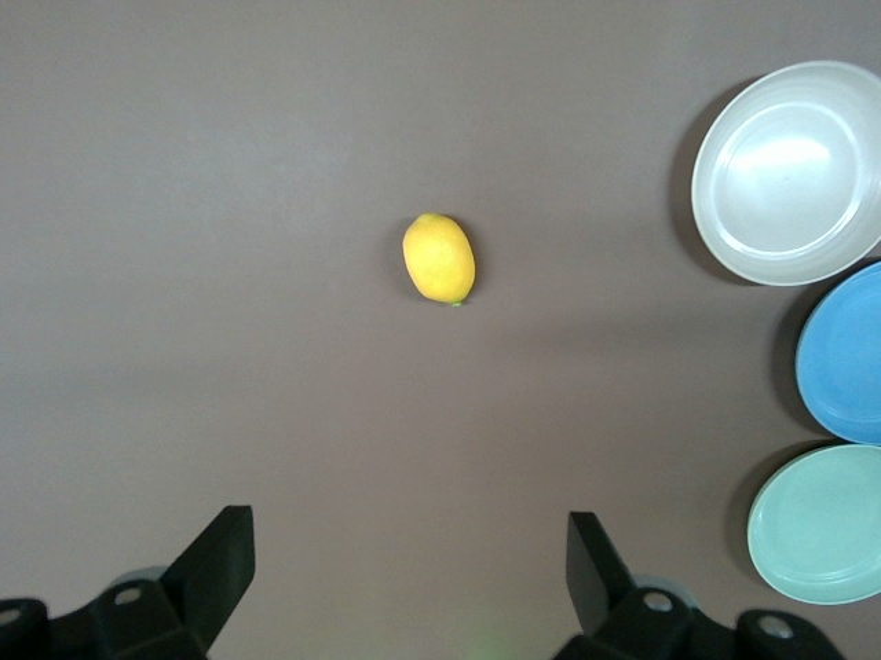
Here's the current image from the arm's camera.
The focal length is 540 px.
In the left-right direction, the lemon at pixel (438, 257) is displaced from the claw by 0.004 m to the right.
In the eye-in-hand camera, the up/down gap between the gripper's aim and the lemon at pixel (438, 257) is 0.104 m up.
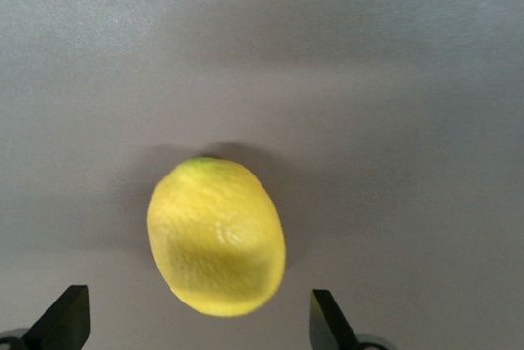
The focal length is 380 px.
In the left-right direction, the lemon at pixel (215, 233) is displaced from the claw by 0.007 m to the right.
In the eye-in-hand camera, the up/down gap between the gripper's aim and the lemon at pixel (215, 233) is 0.033 m up.
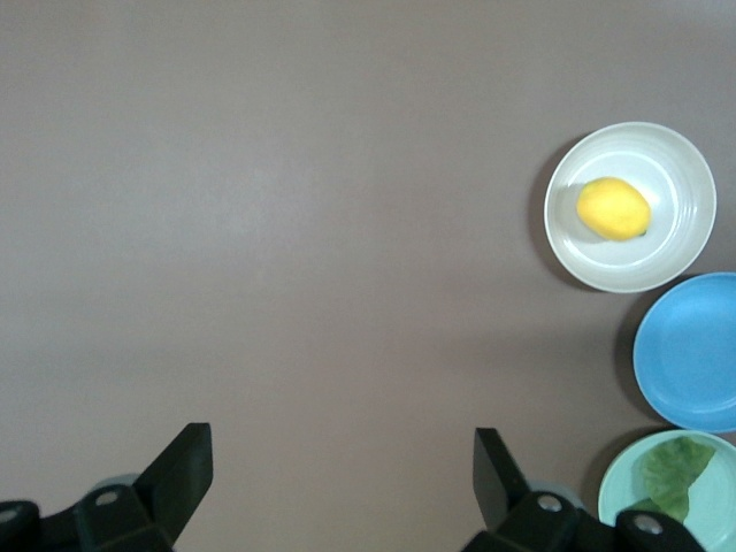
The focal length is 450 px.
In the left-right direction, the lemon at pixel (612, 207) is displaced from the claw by 0.271 m to the right.
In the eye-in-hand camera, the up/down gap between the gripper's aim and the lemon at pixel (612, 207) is 0.114 m up.
